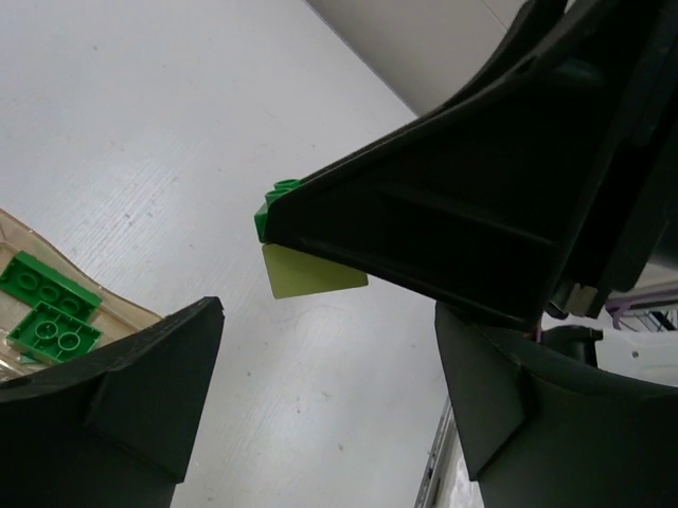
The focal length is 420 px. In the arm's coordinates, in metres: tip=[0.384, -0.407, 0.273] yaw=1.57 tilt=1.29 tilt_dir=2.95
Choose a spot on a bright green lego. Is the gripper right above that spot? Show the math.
Bright green lego: at (32, 280)
Where the gripper would land: (325, 305)
Gap right in the image ≈ -0.110 m
Gap up in the image ≈ 0.052 m
Image right, in the arm's axes = (cos(yaw), sin(yaw)) = (cos(1.57), sin(1.57)) = (0.001, 1.000)
Image up, in the arm's axes = (-sin(yaw), cos(yaw)) = (-1.000, 0.001)
Move = gap right × image right + gap up × image up = -0.110 × (0.001, 1.000) + 0.052 × (-1.000, 0.001) = (-0.052, -0.110) m
New position = tip + move = (0.384, -0.407) + (-0.052, -0.110) = (0.332, -0.517) m
Length of the move = √((-0.052)² + (-0.110)²) = 0.122 m
Lined up (within 0.02 m)? 0.122 ≥ 0.02, so no
